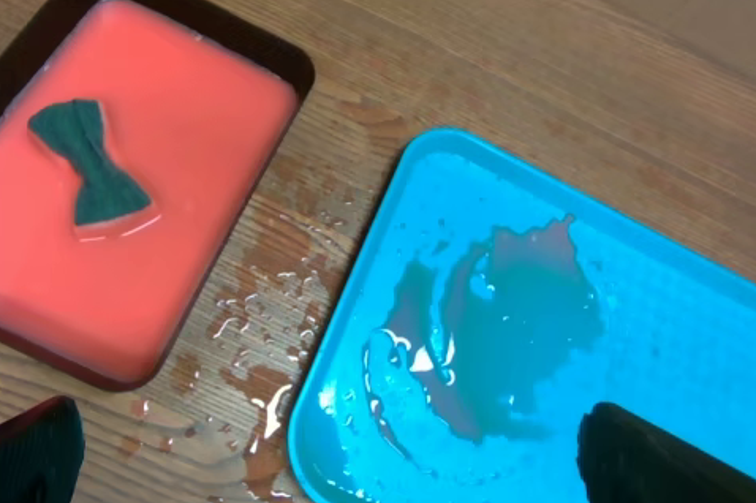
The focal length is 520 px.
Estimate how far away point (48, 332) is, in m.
0.317
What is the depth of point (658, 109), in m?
0.511
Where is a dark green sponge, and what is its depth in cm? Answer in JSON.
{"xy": [92, 165], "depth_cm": 33.9}
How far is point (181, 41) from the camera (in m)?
0.398
